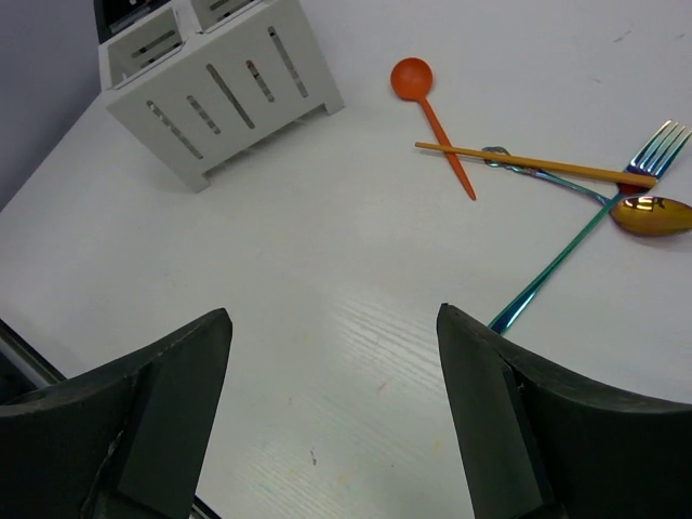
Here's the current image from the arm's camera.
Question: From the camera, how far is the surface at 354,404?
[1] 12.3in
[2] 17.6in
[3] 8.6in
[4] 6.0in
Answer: [1]

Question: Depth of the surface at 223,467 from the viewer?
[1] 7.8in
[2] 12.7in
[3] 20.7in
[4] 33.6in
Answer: [2]

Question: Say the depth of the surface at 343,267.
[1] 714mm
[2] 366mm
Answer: [2]

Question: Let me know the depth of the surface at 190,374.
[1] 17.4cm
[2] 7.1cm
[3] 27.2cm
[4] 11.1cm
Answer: [4]

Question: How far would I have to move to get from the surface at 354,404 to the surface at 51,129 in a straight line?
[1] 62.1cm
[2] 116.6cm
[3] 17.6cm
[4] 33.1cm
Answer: [1]

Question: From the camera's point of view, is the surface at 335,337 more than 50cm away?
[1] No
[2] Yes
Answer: [1]

